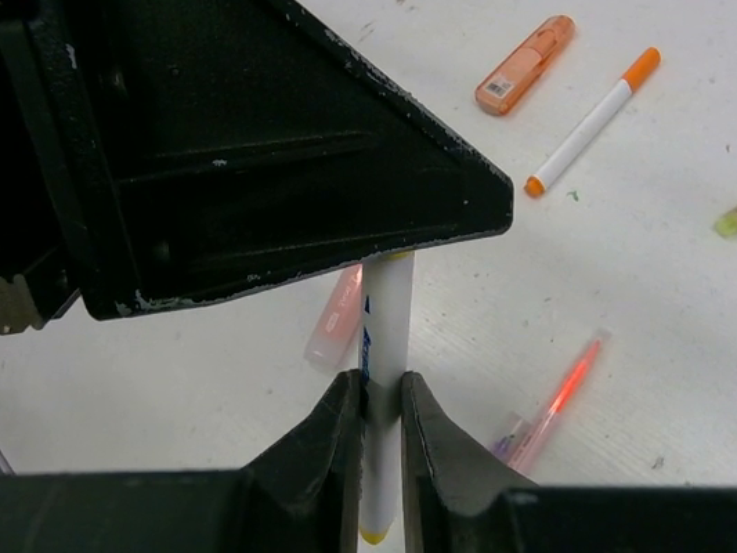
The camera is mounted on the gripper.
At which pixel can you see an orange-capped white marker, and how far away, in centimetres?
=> [592, 122], 33.6 centimeters
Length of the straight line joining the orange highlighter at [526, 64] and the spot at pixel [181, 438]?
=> ~33.3 centimeters
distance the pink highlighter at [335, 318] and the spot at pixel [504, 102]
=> ~17.8 centimeters
